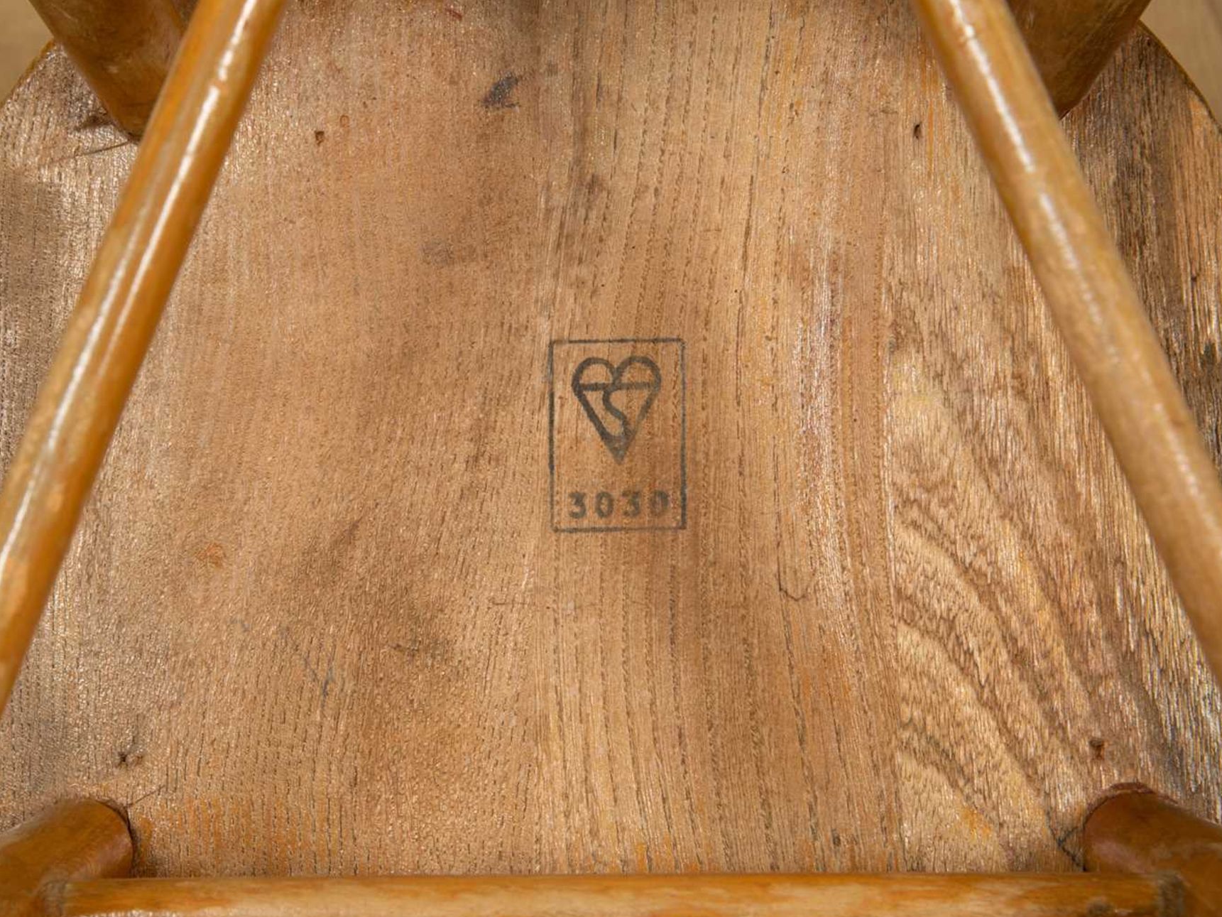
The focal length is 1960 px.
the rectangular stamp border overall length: 0.055 m
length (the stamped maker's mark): 0.054 m
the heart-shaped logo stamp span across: 0.024 m
